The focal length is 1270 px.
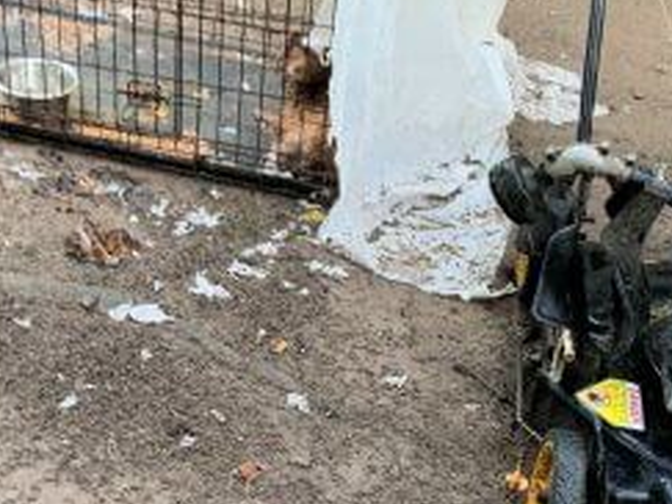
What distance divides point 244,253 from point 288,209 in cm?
29

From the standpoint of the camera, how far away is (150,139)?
4.04m

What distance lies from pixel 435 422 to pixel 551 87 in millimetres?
1933

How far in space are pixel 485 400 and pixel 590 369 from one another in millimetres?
490

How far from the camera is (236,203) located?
3.86 m

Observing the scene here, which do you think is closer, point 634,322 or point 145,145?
point 634,322

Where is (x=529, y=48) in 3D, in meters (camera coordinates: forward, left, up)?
(5.05, -0.75, 0.79)

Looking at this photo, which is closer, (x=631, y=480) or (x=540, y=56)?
(x=631, y=480)

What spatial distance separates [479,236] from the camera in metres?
3.74

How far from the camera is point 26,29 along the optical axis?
179 inches

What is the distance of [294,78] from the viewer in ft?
14.2

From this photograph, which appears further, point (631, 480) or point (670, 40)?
point (670, 40)

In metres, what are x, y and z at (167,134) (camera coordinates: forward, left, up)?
(4.08, 0.54, 0.38)

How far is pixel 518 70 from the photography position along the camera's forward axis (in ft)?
15.2

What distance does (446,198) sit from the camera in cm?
379

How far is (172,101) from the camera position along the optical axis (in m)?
4.27

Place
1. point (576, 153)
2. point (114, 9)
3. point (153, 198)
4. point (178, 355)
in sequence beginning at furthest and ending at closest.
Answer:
1. point (114, 9)
2. point (153, 198)
3. point (178, 355)
4. point (576, 153)

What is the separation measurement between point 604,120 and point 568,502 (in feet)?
7.52

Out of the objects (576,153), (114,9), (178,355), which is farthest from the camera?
(114,9)

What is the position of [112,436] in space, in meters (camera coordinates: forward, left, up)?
(2.93, 0.52, -0.43)

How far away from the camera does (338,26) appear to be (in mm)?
3567

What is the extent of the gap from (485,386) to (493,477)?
34cm

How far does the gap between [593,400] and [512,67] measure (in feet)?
6.85
